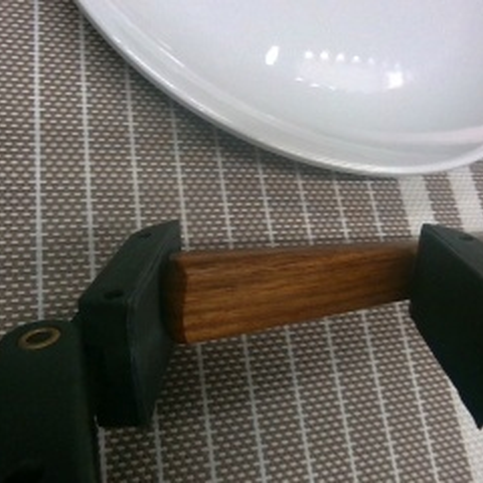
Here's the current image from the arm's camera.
In camera coordinates, the wooden handle has a depth of 8.5 cm.
The wooden handle has a width of 1.6 cm.
